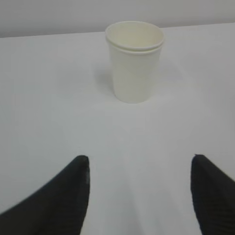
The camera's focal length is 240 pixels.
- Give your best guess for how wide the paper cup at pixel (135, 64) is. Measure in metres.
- About 0.057 metres.
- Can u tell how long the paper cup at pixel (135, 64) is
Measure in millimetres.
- Around 106 millimetres long.
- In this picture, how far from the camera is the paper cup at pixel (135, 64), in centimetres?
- I'd estimate 27.7 centimetres.
